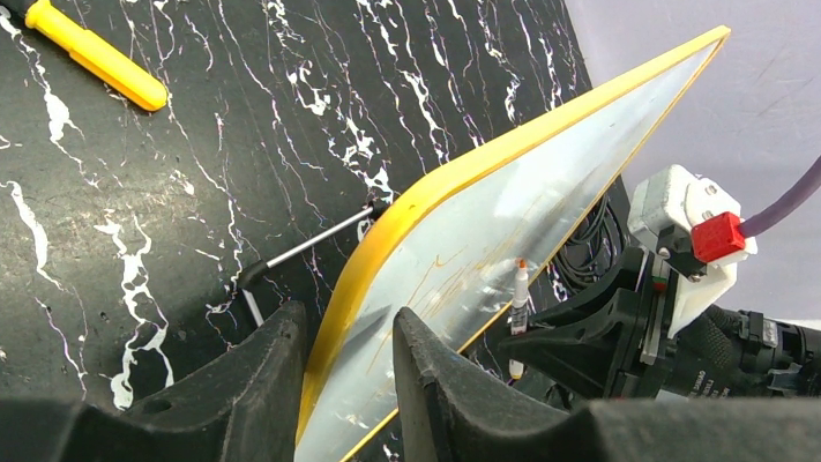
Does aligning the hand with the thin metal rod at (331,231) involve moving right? No.
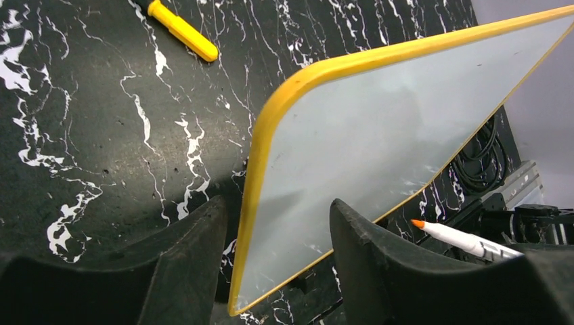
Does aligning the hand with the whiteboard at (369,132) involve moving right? Yes.
